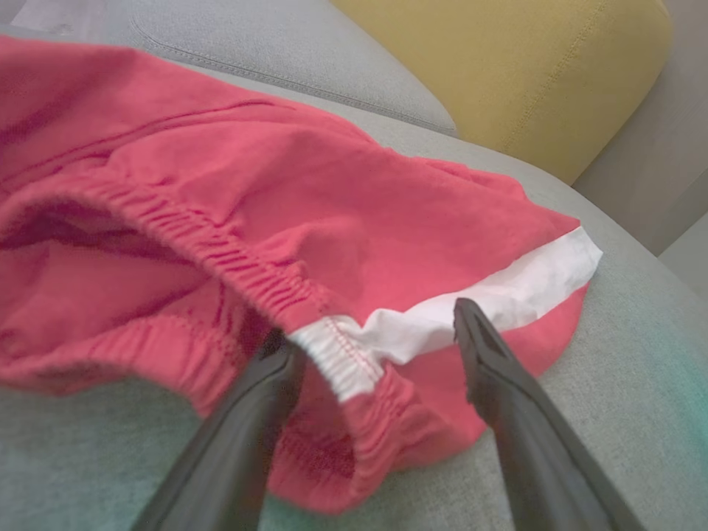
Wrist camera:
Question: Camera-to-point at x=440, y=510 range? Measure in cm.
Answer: 11.1 cm from the camera.

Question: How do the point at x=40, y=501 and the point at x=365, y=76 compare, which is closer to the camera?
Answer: Should be the point at x=40, y=501.

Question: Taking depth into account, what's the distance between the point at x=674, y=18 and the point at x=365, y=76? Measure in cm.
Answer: Straight line: 62.7 cm.

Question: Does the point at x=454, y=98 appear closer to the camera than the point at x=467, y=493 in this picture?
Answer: No.

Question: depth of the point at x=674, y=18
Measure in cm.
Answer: I'd say 64.6 cm.

